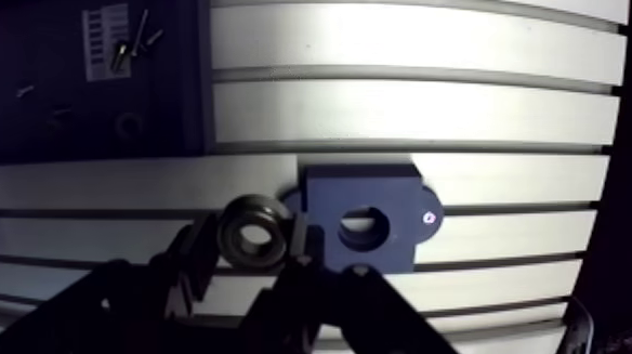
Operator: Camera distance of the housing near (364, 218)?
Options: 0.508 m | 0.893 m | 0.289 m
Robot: 0.289 m
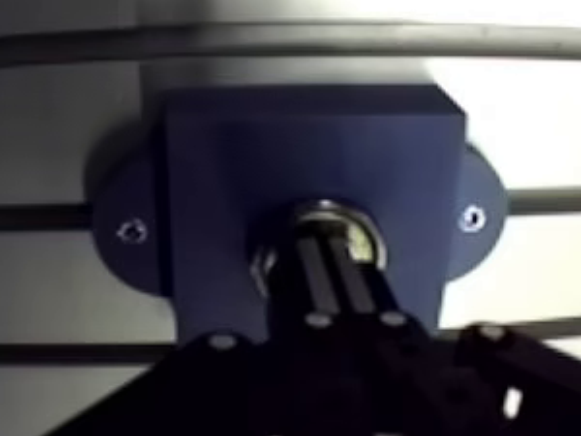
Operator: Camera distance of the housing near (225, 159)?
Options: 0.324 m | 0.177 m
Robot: 0.177 m
